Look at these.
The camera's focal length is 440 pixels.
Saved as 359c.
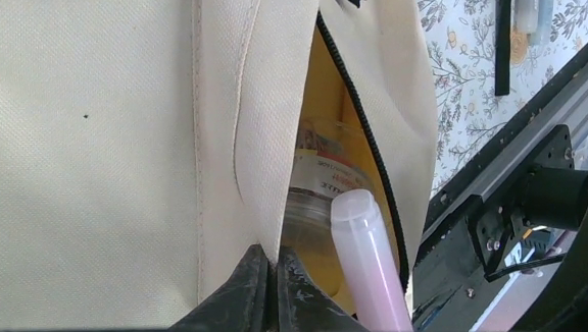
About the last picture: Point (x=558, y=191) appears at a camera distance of 437 mm.
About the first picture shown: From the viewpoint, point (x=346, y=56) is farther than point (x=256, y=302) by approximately 190 mm.
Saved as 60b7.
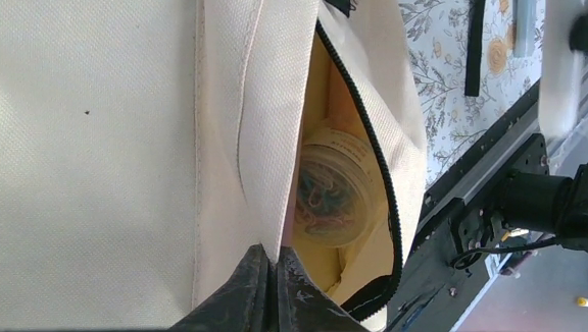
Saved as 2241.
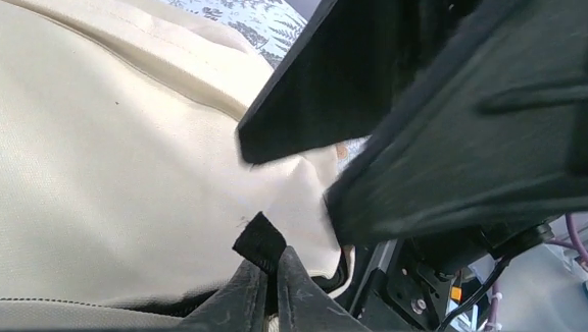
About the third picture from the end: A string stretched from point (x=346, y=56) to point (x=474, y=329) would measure 336 mm.
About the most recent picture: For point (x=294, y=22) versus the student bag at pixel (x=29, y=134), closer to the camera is the student bag at pixel (x=29, y=134).
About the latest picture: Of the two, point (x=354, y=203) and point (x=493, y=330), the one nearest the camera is point (x=354, y=203).
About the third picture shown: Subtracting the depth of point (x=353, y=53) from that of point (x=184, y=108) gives 128 mm.
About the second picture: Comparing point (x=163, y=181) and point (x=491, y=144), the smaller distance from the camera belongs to point (x=163, y=181).
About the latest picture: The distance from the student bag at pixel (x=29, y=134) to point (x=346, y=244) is 164 mm.
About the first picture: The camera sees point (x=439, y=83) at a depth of 392 mm.
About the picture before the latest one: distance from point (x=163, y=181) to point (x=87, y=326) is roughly 93 mm
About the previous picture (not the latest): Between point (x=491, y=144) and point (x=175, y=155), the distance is 368 mm.
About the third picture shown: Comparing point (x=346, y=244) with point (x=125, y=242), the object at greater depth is point (x=125, y=242).
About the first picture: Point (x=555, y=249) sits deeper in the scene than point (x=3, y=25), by 327 mm.
